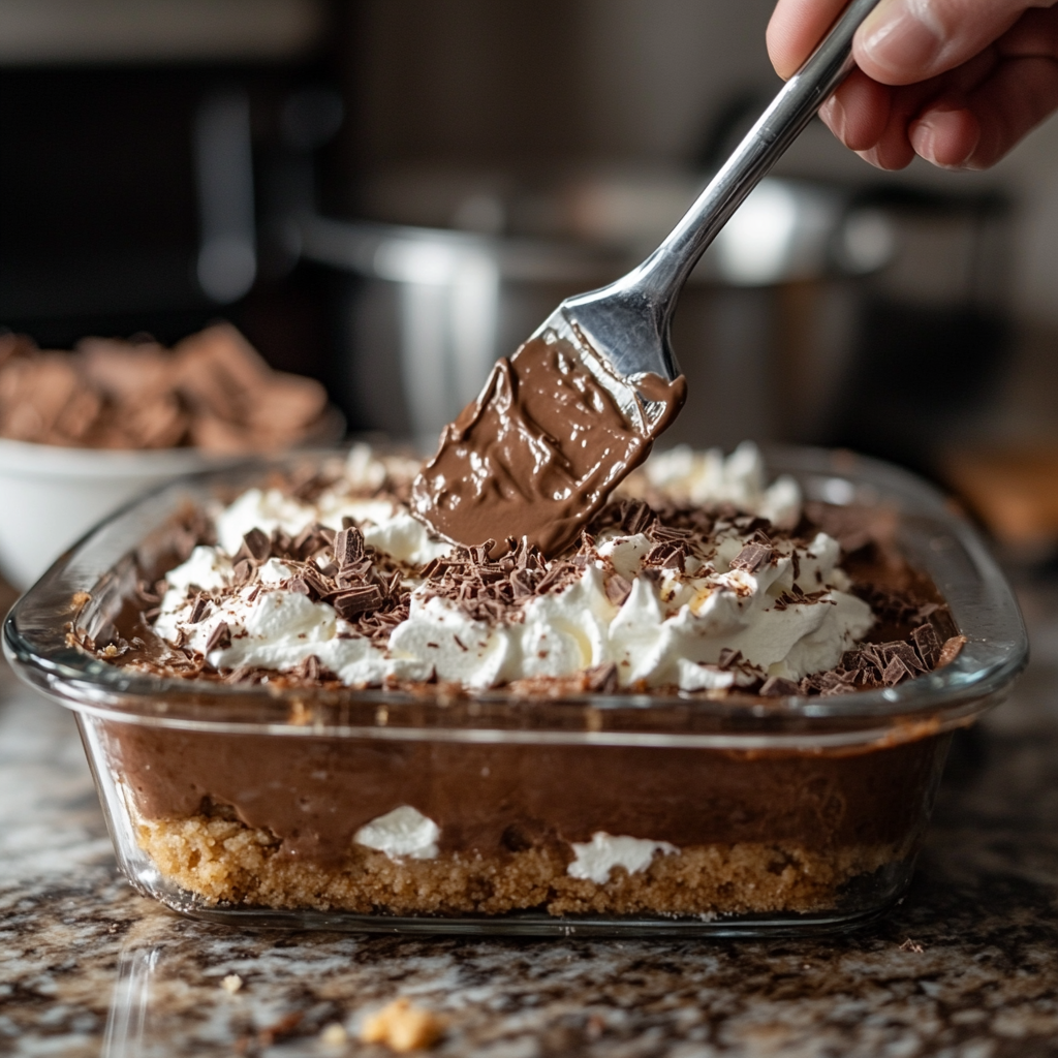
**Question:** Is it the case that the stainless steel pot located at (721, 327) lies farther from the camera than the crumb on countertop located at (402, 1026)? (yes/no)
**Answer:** Yes

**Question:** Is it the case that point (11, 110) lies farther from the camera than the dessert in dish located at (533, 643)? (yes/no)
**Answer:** Yes

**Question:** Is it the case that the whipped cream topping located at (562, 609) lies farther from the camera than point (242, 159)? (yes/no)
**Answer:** No

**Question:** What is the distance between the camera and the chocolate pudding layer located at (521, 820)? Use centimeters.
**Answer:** Its depth is about 37.1 cm.

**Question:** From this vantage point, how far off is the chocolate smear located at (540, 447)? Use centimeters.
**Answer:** The chocolate smear located at (540, 447) sits about 42.2 cm away.

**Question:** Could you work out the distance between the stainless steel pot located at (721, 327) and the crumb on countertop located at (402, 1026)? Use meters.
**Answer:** They're about 0.315 m apart.

